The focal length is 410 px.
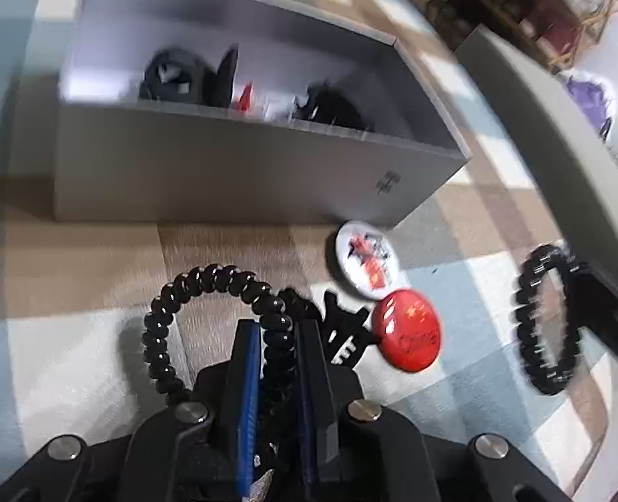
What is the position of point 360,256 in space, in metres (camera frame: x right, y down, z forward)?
(0.025, 0.003, 0.200)

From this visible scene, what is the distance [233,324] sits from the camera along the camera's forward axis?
15.8 centimetres

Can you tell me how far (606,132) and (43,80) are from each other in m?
1.319

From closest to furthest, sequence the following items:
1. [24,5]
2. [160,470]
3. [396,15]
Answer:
[160,470], [24,5], [396,15]

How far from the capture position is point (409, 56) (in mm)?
396

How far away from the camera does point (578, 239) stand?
1.332 feet

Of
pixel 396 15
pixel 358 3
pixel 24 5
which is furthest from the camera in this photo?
pixel 396 15

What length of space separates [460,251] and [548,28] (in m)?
1.403

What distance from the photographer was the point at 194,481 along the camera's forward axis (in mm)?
65

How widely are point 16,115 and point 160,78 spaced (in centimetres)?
7.2

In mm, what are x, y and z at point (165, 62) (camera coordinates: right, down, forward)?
(-65, -87, 166)

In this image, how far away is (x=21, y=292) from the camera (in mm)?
120

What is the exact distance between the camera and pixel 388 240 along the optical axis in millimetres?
229

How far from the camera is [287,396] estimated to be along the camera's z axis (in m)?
0.119

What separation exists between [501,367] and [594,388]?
15.3 cm

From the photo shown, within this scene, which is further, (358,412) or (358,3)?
(358,3)

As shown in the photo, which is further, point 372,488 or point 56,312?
point 56,312

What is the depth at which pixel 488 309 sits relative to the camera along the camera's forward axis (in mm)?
248

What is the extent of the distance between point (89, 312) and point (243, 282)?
0.058 metres

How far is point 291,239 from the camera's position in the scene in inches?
7.63

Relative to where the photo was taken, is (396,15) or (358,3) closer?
(358,3)

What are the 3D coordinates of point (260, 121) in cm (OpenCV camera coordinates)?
(-1.5, -4.1, 12.7)
